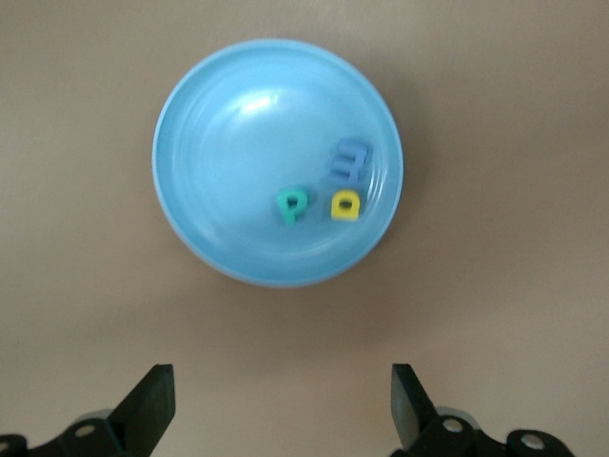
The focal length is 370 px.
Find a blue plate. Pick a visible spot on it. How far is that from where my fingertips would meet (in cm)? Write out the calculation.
Where the fingertips would meet: at (284, 372), depth ≈ 16.4 cm
Blue plate: at (252, 126), depth ≈ 29.6 cm
Forward = object depth - fingertip depth = 29.6 - 16.4 = 13.2 cm
Right of the fingertips ≈ -3.4 cm
Down from the fingertips ≈ -14.8 cm
Total distance = √(forward² + right² + down²) = √(13.2² + (-3.4)² + (-14.8)²) = 20.1 cm
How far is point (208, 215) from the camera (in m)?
0.322
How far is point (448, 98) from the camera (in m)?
0.285
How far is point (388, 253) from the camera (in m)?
0.342
